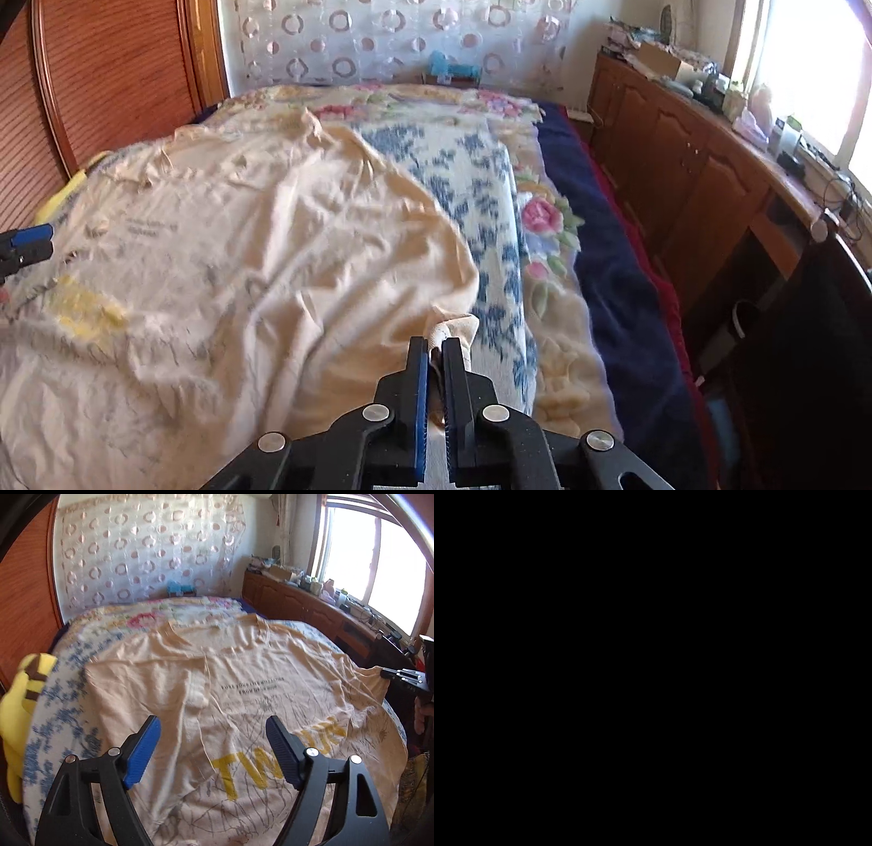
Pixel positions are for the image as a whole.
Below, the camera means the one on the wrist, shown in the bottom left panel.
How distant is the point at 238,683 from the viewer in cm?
22.8

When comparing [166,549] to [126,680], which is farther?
[166,549]

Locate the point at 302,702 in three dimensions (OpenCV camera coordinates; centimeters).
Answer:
(12.7, 3.7, 21.2)

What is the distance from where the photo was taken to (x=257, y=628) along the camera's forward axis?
357mm

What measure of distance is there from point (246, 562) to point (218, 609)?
1294 mm

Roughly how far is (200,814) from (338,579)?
2.12 m

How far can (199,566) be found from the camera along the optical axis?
5.552 feet

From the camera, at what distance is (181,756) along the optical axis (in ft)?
0.47

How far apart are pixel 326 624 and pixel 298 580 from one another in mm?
689

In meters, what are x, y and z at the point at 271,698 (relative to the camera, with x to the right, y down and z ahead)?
(0.078, 0.030, 0.213)

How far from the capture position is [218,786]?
12.8cm

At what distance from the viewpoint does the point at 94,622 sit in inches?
34.17

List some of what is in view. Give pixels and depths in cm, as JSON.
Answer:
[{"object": "beige T-shirt", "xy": [244, 683], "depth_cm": 22.8}]

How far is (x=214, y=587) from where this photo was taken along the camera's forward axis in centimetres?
193.3

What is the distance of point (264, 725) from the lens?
7.15 inches

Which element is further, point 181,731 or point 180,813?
point 181,731

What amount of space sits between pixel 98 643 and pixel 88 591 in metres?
1.84

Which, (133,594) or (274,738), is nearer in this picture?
(274,738)
